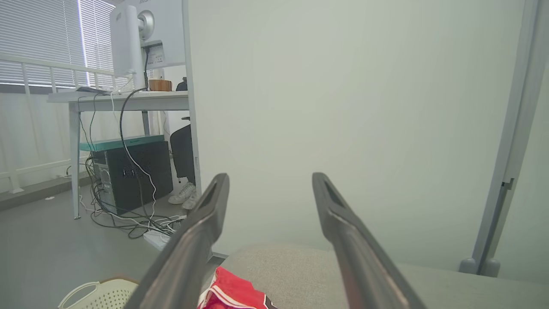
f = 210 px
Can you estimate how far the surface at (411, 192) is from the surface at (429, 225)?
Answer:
12.3 cm.
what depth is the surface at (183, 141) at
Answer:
150.6 cm.
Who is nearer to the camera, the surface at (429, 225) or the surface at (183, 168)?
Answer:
The surface at (429, 225).
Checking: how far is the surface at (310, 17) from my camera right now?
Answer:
61.6 cm.
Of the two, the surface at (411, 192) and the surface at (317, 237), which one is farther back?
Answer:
The surface at (317, 237).
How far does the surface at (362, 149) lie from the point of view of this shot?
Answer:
66.2 cm.
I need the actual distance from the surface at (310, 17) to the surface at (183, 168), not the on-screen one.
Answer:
130.9 cm.
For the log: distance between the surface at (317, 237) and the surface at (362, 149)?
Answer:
35.3 cm.
